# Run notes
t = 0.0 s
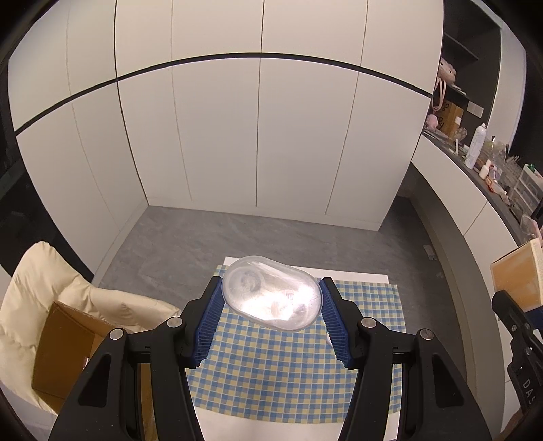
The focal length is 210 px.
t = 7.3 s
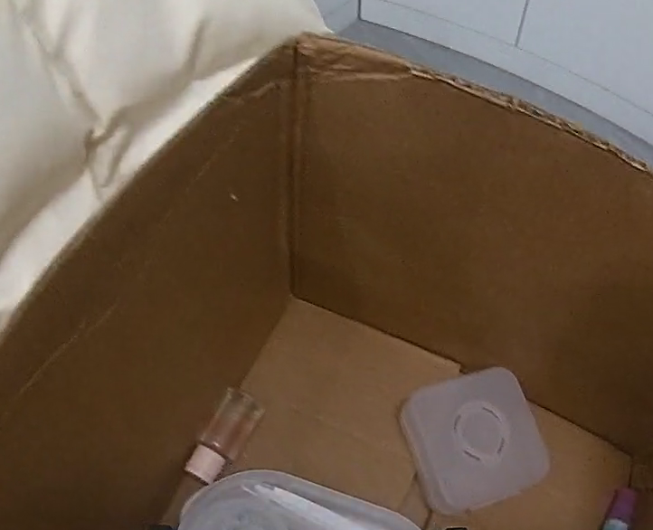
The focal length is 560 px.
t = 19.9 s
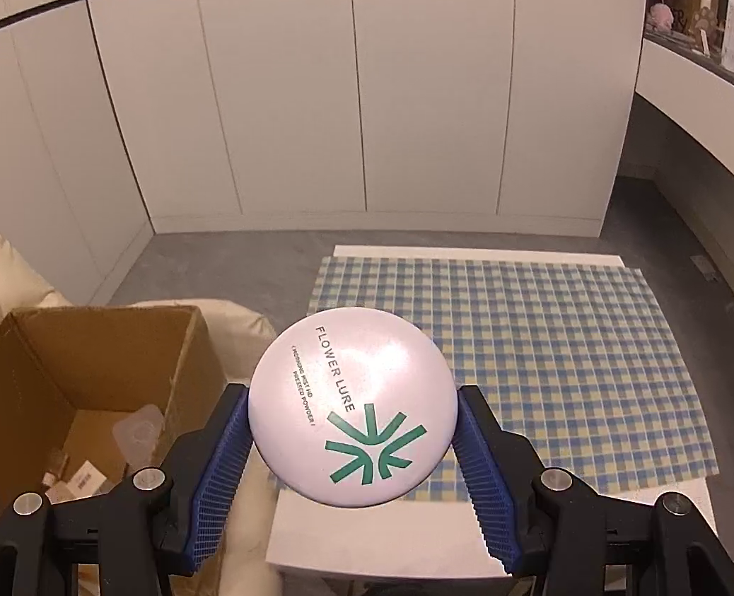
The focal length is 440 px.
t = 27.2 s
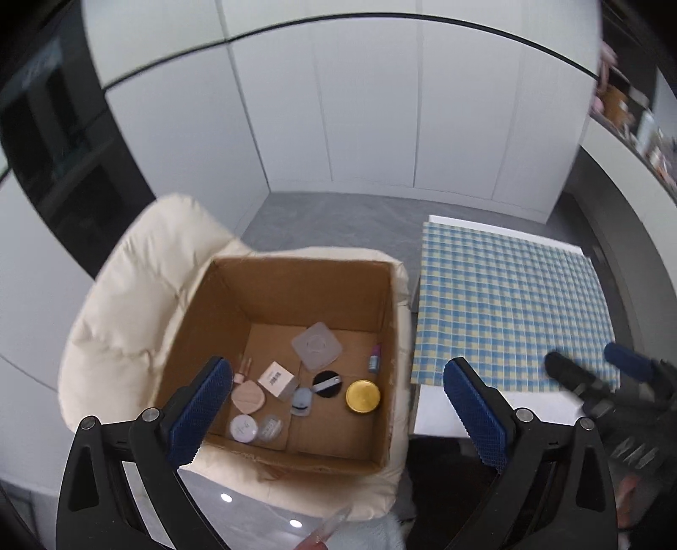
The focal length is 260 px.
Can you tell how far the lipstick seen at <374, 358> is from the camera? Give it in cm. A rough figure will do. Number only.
48
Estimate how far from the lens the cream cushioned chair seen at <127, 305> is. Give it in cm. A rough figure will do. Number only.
34
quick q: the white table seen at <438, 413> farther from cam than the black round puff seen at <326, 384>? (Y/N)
N
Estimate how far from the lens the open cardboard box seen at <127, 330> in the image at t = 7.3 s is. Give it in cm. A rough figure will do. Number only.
21
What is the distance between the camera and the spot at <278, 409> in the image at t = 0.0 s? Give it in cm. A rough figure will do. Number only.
35
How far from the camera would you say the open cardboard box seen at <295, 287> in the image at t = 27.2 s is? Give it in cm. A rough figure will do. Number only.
43
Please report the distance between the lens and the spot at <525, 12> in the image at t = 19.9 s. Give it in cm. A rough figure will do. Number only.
100
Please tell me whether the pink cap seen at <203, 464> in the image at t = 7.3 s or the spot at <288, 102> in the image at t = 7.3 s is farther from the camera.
pink cap seen at <203, 464> in the image at t = 7.3 s
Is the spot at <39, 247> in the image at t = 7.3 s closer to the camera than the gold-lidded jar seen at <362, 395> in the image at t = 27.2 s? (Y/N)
Y
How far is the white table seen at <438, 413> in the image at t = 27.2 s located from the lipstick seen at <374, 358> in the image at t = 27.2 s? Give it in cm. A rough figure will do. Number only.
16
